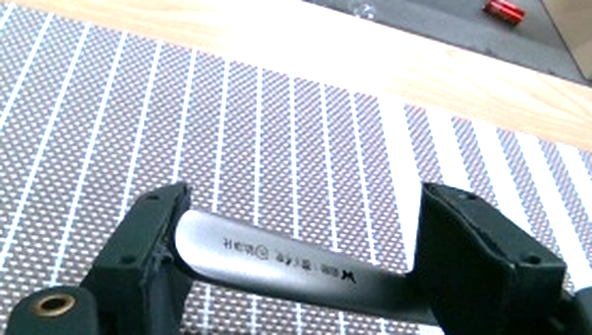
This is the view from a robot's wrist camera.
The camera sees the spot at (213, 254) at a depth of 3 inches.
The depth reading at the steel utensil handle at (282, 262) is 3 inches.
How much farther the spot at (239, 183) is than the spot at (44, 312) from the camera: 3 inches.
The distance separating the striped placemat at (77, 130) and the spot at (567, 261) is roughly 7 inches.
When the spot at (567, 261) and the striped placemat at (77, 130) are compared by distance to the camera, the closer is the striped placemat at (77, 130).
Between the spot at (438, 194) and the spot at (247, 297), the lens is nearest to the spot at (438, 194).
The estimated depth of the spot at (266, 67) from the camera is 7 inches.
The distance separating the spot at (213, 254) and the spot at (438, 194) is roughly 2 inches.
